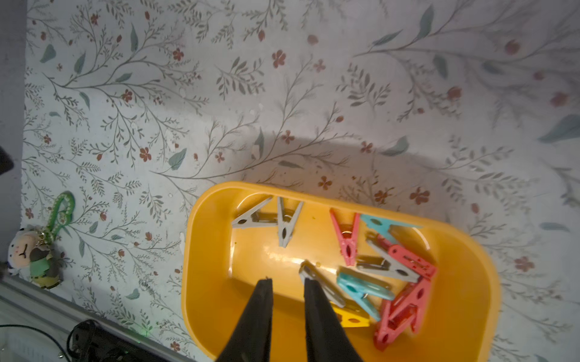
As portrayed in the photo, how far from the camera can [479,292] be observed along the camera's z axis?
0.148m

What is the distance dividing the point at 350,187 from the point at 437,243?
9.6 cm

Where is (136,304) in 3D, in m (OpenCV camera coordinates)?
(-0.222, 0.176, 0.298)

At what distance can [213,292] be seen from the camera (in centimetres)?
24.0

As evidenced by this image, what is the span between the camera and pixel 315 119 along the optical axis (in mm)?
224

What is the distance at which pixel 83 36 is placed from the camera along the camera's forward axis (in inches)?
11.15

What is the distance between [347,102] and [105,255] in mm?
395

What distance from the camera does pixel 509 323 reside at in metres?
0.196

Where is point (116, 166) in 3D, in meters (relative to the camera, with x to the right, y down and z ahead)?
(-0.244, -0.014, 0.288)

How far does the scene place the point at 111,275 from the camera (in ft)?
1.001

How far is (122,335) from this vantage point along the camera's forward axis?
0.302 metres

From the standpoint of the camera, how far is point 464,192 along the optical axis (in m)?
0.198

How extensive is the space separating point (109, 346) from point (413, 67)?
515mm

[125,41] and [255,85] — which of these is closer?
[255,85]

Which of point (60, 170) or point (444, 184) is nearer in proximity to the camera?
point (444, 184)

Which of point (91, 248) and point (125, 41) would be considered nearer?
point (125, 41)

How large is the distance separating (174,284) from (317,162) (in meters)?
0.251

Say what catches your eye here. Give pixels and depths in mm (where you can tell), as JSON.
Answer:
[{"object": "grey clothespin", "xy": [332, 296]}, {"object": "clothespins", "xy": [392, 265], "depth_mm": 204}]
